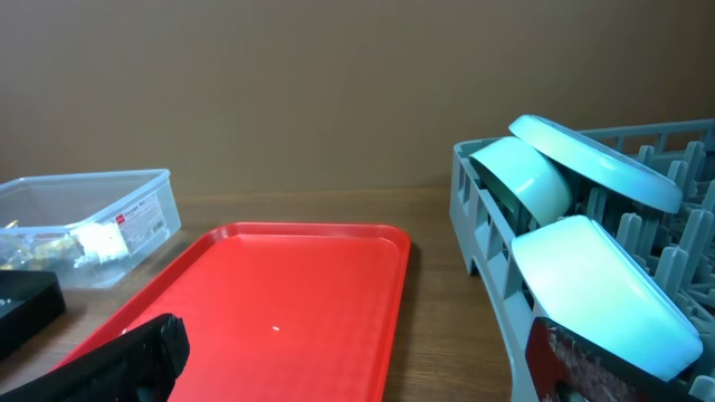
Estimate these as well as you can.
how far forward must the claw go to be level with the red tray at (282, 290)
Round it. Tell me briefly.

26 cm along the approach axis.

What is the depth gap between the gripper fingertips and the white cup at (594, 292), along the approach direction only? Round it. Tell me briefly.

Something like 9 cm.

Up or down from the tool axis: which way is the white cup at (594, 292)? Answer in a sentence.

It's down.

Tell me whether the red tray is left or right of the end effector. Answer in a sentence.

The answer is left.

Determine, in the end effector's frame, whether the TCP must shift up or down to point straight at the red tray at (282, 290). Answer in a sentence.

Move the gripper down.

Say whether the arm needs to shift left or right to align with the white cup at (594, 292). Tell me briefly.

Right for the white cup at (594, 292).

